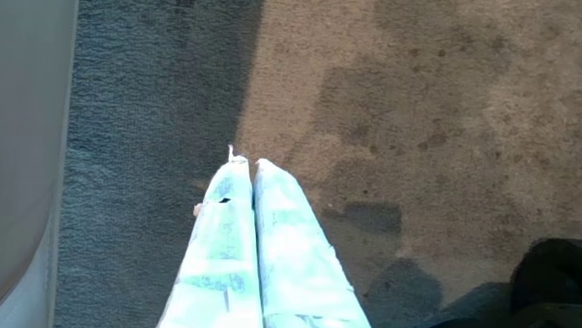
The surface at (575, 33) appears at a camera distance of 53.3 cm.
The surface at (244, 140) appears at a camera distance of 51.8 cm.
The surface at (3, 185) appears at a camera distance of 21.2 cm.
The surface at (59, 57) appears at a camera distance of 27.5 cm.
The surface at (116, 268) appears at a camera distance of 52.6 cm.
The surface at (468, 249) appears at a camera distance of 56.9 cm.
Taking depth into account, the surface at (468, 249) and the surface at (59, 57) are 44.6 cm apart.
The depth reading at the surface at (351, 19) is 50.6 cm.
